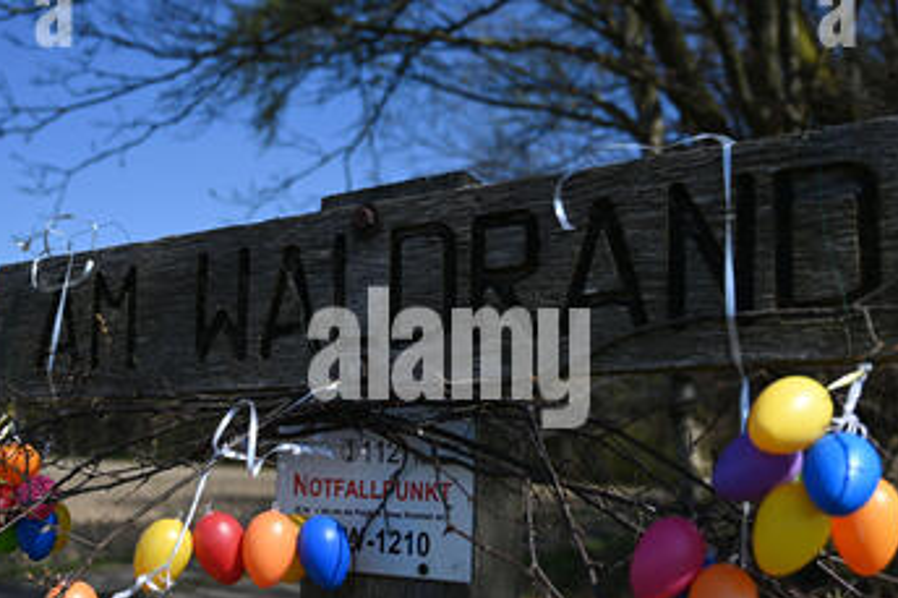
**Is the small white placard at (387, 502) or the yellow easter egg at (789, 531) the nearer one? Tell me briefly.**
That would be the yellow easter egg.

**Quick check: the yellow easter egg at (789, 531) wider than 10 centimetres?**
no

**Teleop here, how wide is the small white placard at (387, 502) so I can set the jaws? Give it in cm. Round it. Tell me briefly.**
Approximately 14 centimetres.

